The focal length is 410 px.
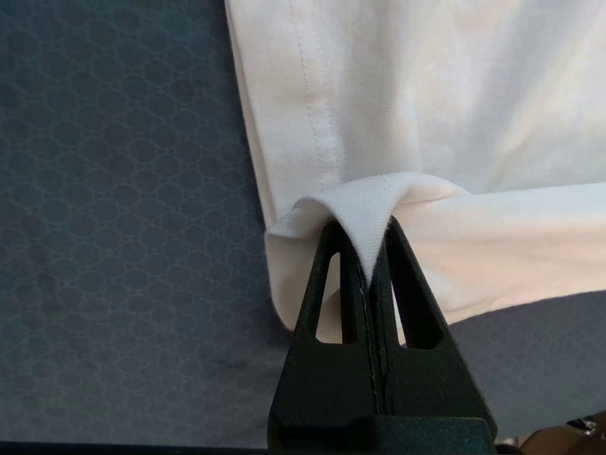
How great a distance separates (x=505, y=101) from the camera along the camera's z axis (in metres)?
0.146

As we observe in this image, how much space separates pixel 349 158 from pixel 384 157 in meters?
0.012

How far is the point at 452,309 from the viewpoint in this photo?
16.2 centimetres

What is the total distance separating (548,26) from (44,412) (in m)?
0.219

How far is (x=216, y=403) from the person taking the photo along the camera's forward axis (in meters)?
0.154

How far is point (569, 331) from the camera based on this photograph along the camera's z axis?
0.212m

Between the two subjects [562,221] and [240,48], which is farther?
[562,221]

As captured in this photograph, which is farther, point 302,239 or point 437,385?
point 302,239

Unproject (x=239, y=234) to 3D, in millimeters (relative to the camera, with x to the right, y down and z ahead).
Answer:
(-21, 2, 136)

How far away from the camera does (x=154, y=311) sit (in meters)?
0.134

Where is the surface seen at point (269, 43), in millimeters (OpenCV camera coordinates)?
(-10, -54, 122)

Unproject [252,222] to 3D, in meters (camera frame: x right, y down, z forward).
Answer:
(-0.017, -0.002, 0.137)

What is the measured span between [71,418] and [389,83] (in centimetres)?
15.3

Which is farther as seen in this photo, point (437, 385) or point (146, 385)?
point (146, 385)

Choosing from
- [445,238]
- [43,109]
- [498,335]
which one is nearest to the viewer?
[43,109]

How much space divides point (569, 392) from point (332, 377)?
0.769 ft

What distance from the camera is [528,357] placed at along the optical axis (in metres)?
0.209

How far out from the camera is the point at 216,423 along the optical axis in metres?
0.158

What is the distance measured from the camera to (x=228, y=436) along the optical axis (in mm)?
163

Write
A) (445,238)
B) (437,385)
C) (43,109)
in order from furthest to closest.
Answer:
1. (445,238)
2. (43,109)
3. (437,385)

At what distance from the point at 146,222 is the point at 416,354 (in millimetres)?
88

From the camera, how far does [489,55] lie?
0.141m

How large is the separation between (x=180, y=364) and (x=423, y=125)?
0.385 ft
